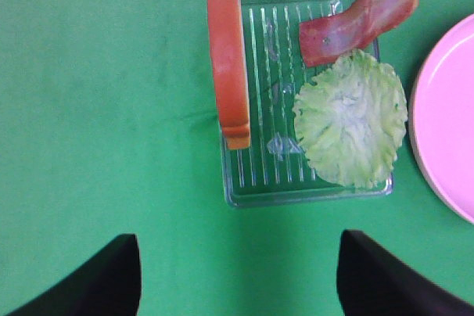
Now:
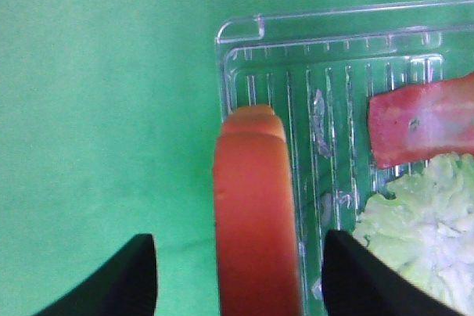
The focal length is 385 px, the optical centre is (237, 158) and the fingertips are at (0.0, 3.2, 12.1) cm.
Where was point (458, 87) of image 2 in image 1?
[348, 13]
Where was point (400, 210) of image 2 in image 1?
[320, 92]
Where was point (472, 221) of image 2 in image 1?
[360, 89]
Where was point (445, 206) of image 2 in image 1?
[346, 86]
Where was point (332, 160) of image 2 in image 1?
[278, 63]
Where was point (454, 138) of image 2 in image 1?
[348, 45]
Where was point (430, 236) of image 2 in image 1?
[339, 107]
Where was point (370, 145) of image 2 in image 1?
[301, 53]
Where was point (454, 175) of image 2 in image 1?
[349, 66]
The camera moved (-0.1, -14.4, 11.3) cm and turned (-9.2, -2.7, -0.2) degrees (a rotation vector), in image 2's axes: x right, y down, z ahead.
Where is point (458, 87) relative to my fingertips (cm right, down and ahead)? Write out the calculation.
Same point in image 1: (348, 13)
Lens distortion: small
Corrected for the turn = (348, 13) rotated by (9.2, 2.7, 0.2) degrees = (378, -65)
Parallax in y = -65 - 87 = -152 px
Pixels from centre = -65 - 158 = -223 px
Depth = (focal length * move down - pixels from centre * move ahead) / parallax = (385 * (-14.4) - (-223) * 11.3) / (-152) = (-5544 - (-2519.9)) / (-152) = -3024.1 / (-152) = 19.9 cm
Right of the camera = (x - centre x) * depth / focal length = (458 - 237) * 19.9 / 385 = 11.4 cm
Down from the camera = (y - centre y) * depth / focal length = (87 - 158) * 19.9 / 385 = -3.7 cm
Offset = (right, down, depth) - fingertips = (11.4, -3.7, 19.9) - (0.0, 3.2, 12.1) = (11.4, -6.9, 7.8) cm
Between the fingers? no
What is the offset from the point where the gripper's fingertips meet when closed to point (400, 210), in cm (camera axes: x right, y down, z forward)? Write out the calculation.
Same point in image 1: (320, 92)
Lens distortion: small
Corrected for the turn = (320, 92) rotated by (9.2, 2.7, 0.2) degrees = (344, 25)
Parallax in y = 25 - 210 = -185 px
Pixels from centre = 25 - 158 = -133 px
Depth = (focal length * move down - pixels from centre * move ahead) / parallax = (385 * (-14.4) - (-133) * 11.3) / (-185) = (-5544 - (-1502.9)) / (-185) = -4041.1 / (-185) = 21.8 cm
Right of the camera = (x - centre x) * depth / focal length = (400 - 237) * 21.8 / 385 = 9.2 cm
Down from the camera = (y - centre y) * depth / focal length = (210 - 158) * 21.8 / 385 = 2.9 cm
Offset = (right, down, depth) - fingertips = (9.2, 2.9, 21.8) - (0.0, 3.2, 12.1) = (9.2, -0.3, 9.7) cm
Between the fingers? no
